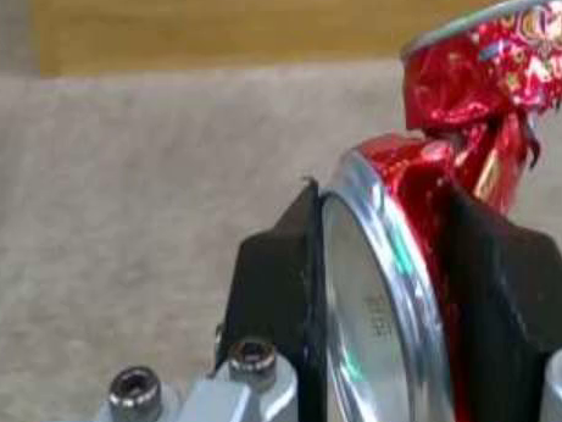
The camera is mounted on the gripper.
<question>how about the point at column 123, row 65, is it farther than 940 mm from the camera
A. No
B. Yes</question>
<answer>A. No</answer>
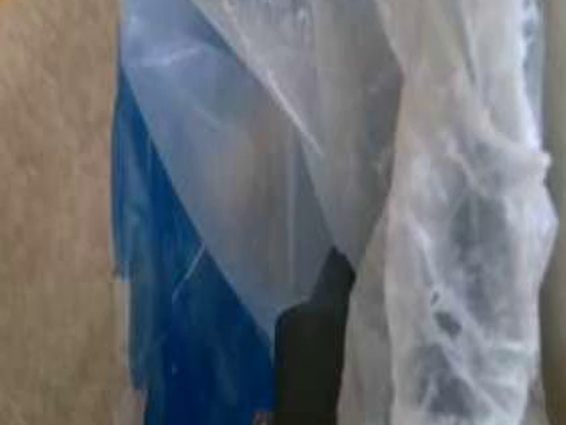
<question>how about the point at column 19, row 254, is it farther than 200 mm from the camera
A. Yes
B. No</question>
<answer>A. Yes</answer>
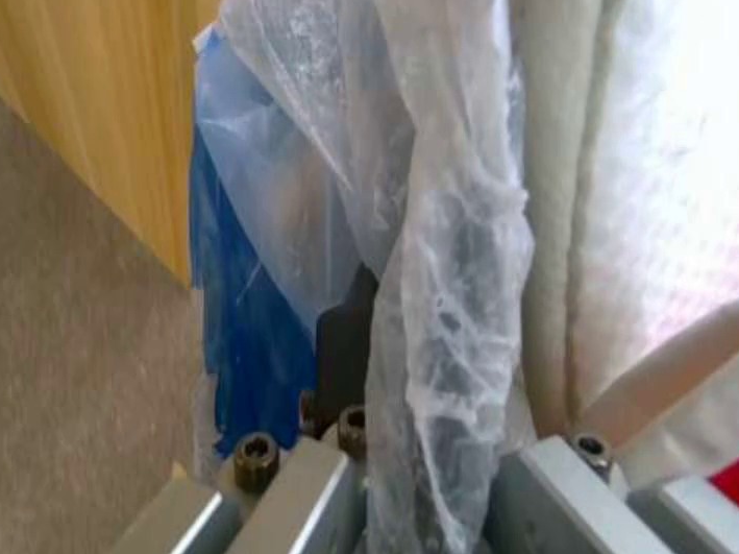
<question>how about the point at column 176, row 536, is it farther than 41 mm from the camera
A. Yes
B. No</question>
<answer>A. Yes</answer>
